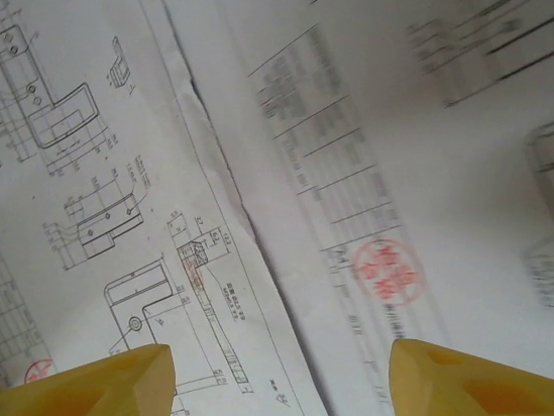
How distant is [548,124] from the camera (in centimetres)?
10.5

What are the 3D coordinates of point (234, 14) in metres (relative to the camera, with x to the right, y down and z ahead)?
(-0.017, -0.079, 0.164)

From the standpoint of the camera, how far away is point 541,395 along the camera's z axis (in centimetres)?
6.4

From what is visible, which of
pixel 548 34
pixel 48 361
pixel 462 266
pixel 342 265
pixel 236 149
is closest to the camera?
pixel 548 34

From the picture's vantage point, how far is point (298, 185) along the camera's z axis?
15.9cm

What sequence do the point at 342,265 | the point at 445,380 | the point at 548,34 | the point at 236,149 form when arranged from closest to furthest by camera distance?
the point at 445,380 → the point at 548,34 → the point at 342,265 → the point at 236,149

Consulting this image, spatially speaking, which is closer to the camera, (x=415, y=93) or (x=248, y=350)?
(x=415, y=93)

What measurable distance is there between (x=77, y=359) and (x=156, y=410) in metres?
0.178

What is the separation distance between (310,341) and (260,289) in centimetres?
3.2

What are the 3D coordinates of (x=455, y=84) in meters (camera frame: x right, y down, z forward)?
(0.052, -0.036, 0.117)

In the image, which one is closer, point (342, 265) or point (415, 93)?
point (415, 93)

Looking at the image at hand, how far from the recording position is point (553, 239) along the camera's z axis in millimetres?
108

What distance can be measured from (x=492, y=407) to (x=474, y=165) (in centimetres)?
7.0

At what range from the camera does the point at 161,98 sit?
0.194 meters

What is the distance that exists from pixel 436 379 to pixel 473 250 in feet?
0.208

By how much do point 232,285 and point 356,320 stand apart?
0.204 ft

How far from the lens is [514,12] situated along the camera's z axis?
10.5cm

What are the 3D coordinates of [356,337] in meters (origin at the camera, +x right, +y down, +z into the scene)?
(0.031, 0.051, 0.155)

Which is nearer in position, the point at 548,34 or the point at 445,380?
the point at 445,380

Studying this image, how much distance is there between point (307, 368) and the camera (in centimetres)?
17.3

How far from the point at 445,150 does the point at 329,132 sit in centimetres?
4.1

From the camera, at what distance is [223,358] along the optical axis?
19.7 cm

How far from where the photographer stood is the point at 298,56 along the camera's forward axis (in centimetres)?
14.8
